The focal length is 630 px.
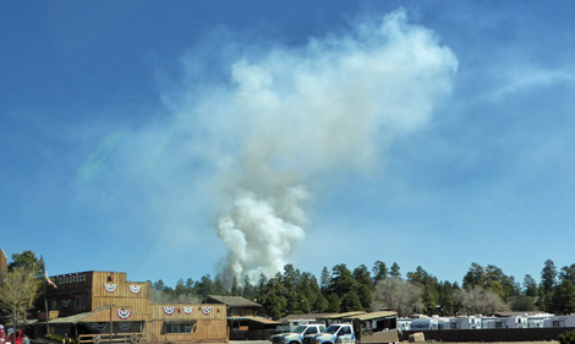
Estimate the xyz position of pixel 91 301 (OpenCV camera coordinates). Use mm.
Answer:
(-18142, 11992, 57171)

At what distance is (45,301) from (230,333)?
24.9 m

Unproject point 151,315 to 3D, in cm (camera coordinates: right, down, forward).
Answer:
(-1310, 1375, 5973)

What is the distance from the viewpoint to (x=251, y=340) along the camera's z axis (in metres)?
70.5

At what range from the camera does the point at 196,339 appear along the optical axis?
6261 centimetres

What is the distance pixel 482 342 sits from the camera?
2180 inches

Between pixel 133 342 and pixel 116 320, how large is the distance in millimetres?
2636

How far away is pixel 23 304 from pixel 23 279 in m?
4.34

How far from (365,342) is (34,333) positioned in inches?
1612

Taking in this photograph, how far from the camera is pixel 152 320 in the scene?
59.5 metres

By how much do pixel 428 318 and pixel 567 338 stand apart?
35.7 m

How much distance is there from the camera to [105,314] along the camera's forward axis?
183ft

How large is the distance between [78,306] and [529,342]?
40.0m

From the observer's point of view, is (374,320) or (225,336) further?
(225,336)

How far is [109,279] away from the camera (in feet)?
192

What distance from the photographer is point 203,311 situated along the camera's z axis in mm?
64271

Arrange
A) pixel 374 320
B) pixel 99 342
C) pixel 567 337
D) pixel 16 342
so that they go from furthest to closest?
pixel 99 342, pixel 374 320, pixel 567 337, pixel 16 342

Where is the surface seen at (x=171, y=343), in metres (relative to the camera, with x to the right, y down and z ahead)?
(-11.14, 16.49, 60.02)

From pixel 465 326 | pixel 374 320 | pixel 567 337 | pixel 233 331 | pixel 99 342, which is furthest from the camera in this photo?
pixel 233 331

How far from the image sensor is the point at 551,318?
201ft

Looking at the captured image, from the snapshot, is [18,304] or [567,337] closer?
[567,337]

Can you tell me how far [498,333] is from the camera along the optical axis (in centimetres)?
5557

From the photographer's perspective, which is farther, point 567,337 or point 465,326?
point 465,326
